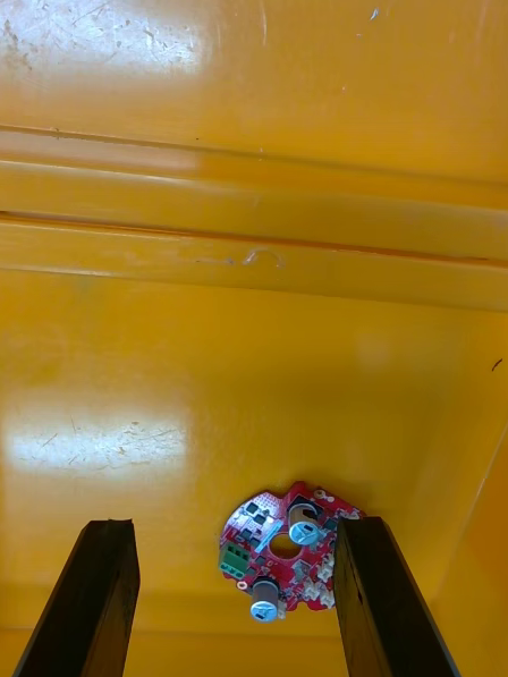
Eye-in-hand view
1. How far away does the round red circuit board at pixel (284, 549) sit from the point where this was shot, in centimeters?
Its depth is about 26.7 centimeters.
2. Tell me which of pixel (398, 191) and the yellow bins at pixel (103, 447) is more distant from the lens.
I'd go with the yellow bins at pixel (103, 447).
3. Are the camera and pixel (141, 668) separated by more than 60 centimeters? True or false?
False
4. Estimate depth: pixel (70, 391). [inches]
About 8.7 inches.
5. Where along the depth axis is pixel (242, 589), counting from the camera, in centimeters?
Pixel (242, 589) sits about 27.5 centimeters away.
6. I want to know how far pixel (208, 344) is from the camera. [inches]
Somewhere near 8.4 inches.
